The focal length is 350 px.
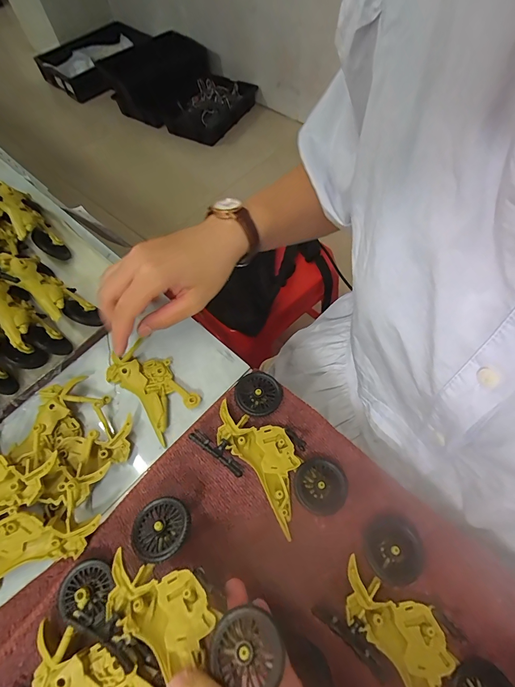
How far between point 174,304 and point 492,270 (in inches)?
8.60

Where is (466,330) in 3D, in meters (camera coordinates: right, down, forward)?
(0.118, -0.007, 0.199)

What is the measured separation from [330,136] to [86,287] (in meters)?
0.28

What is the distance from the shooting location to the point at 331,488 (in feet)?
0.84

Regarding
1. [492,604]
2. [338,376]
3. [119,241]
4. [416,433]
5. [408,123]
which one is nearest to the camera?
[408,123]

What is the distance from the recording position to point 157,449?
0.946 ft

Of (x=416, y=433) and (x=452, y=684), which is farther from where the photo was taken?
(x=416, y=433)

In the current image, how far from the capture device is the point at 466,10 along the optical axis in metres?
0.16

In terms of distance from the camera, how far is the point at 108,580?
233 millimetres

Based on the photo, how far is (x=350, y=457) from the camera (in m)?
0.27

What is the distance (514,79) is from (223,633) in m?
0.29

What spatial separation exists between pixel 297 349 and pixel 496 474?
0.894 feet

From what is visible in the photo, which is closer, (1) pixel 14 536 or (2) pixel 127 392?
(1) pixel 14 536

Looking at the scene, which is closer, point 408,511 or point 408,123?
point 408,123

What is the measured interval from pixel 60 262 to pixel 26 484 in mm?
232

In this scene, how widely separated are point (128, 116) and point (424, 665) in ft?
7.62

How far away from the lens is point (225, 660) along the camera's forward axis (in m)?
0.17

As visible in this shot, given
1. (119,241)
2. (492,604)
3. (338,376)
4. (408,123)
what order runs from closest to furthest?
(408,123)
(492,604)
(338,376)
(119,241)

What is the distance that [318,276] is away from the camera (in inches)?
29.30

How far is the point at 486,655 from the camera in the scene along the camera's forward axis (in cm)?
21.1

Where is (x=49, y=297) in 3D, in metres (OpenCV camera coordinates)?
(-0.176, -0.039, 0.299)

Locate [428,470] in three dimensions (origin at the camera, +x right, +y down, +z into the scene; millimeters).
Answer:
(141, 105, 291)

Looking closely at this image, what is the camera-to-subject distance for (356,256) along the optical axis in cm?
25.8
